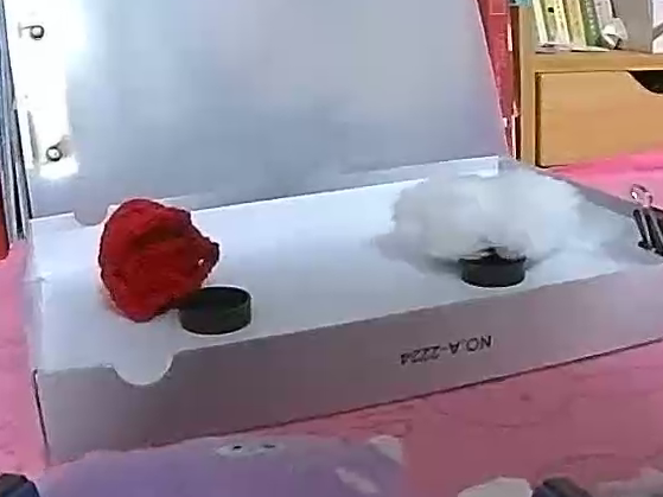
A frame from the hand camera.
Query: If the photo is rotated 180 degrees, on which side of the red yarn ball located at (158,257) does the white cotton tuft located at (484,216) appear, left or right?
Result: Left.
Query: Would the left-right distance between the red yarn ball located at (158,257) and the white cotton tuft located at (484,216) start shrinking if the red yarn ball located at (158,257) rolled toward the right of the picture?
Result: Yes.
